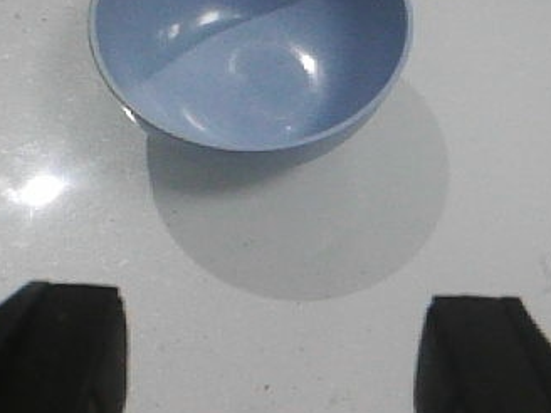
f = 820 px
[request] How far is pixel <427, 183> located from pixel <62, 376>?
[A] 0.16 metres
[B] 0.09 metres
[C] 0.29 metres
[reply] [C]
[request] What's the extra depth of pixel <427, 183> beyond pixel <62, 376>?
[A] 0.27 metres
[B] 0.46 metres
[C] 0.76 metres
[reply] [A]
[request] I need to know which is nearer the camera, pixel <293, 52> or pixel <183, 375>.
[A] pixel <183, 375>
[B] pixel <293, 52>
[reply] [A]
